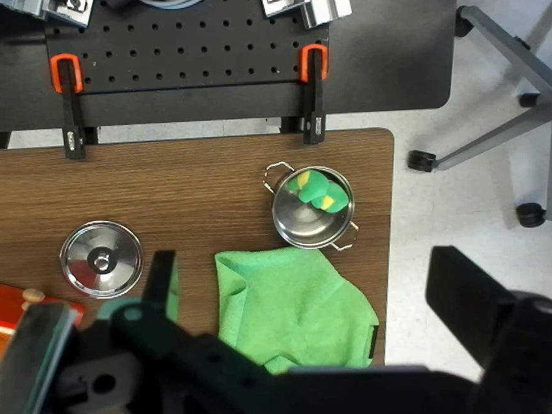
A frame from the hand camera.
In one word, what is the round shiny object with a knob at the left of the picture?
Lid
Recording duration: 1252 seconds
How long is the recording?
1252 seconds
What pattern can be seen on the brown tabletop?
It has a wood grain pattern of fine streaks.
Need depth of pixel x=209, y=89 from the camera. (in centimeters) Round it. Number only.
51
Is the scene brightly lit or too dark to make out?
Brightly lit
